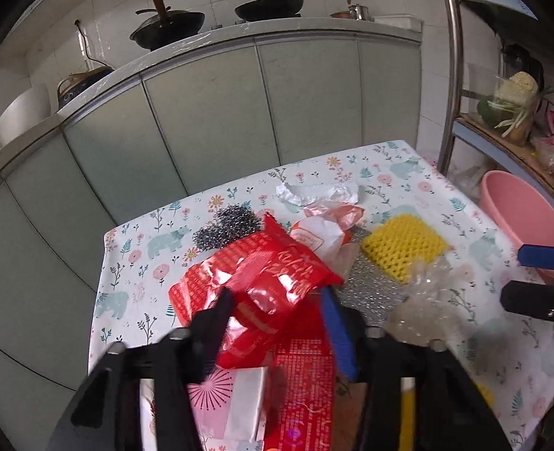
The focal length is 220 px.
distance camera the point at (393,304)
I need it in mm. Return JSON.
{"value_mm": 154}
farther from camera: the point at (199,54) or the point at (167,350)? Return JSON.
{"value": "point at (199,54)"}
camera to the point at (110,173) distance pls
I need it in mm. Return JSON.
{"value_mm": 684}
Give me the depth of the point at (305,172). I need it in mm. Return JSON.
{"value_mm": 306}
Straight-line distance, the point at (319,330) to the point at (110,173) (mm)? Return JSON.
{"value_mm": 915}
